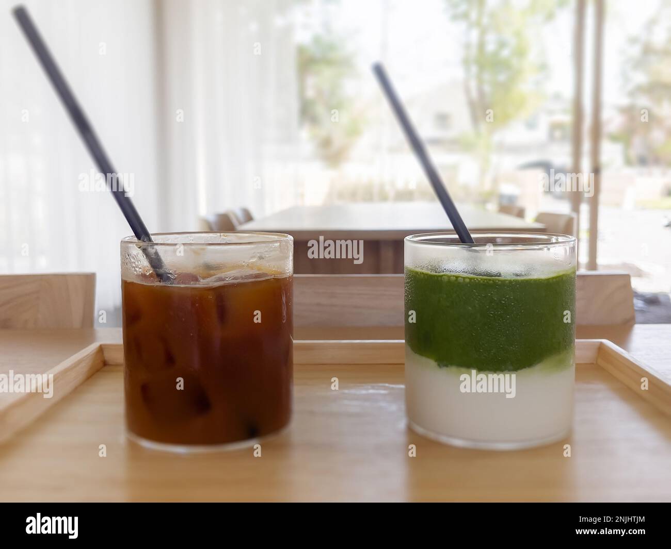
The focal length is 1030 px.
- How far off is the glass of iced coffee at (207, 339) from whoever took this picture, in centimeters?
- It's 46.8 cm away.
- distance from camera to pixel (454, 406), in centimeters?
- It's roughly 46.9 cm from the lens.
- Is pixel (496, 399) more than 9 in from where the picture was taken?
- yes
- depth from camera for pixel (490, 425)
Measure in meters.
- Around 0.466 m.
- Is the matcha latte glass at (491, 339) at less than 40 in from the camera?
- yes
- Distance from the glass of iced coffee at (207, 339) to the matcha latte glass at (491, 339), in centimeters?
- Around 12.9 cm.
